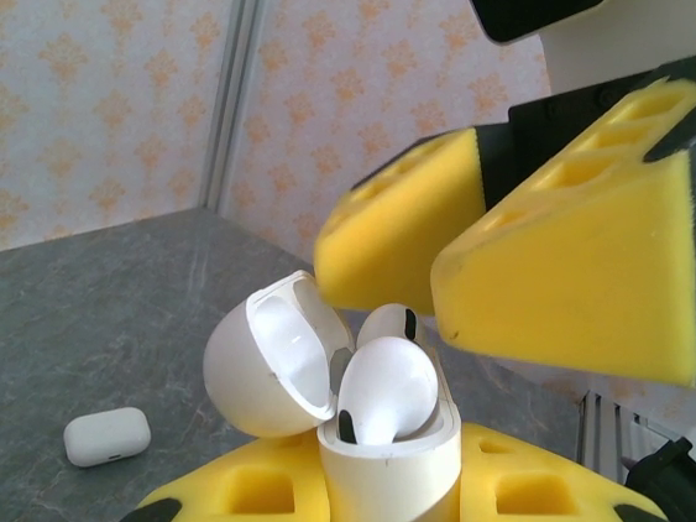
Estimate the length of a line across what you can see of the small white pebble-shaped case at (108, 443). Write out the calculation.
Actual size ≈ 4.1 cm
Endpoints: (101, 412), (112, 461)
Size in the image = √((112 - 101)² + (461 - 412)²) = 50 px
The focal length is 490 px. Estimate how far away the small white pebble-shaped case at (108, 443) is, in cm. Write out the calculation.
Distance = focal length · actual size / size in the image = 490 · 4.1 / 50 = 40.2 cm
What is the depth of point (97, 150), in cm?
66.5
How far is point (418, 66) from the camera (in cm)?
70.6
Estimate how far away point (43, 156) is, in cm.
60.1
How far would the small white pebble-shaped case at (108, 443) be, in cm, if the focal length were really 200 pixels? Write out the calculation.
Distance = focal length · actual size / size in the image = 200 · 4.1 / 50 = 16.4 cm
